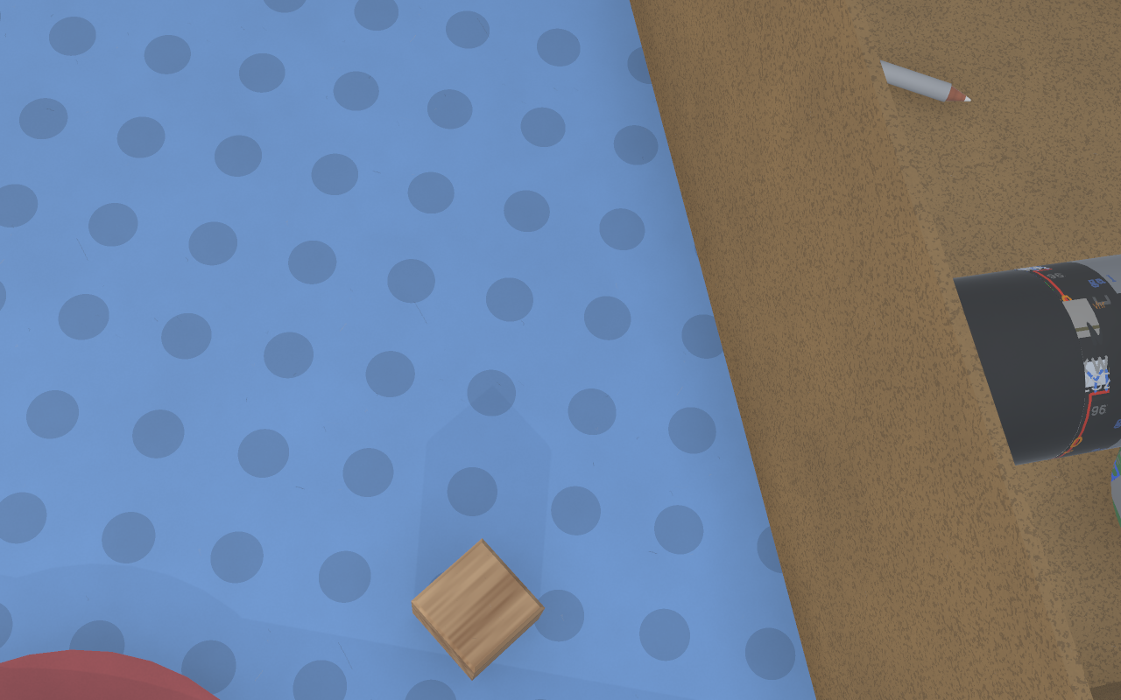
(1) Estimate depth: the cube at x=476, y=609.
A: 497 mm
B: 261 mm
C: 72 mm
D: 137 mm
Solution: A: 497 mm
(2) Camera distance of the spot at x=740, y=148?
A: 510 mm
B: 731 mm
Solution: A: 510 mm
(3) What's the depth of the spot at x=1117, y=215 in this frame?
A: 624 mm
B: 353 mm
Solution: A: 624 mm
(4) Can you tell how far the spot at x=278, y=546 is from the camera?
A: 314 mm
B: 535 mm
Solution: B: 535 mm
(5) How much is the distance from the spot at x=777, y=403 to the cube at x=476, y=609?
A: 74 mm
B: 19 mm
C: 38 mm
D: 147 mm
Solution: D: 147 mm
(6) Please compute the straight-line distance between the spot at x=278, y=546 and the spot at x=934, y=17.
A: 275 mm
B: 118 mm
C: 420 mm
D: 180 mm
Solution: C: 420 mm
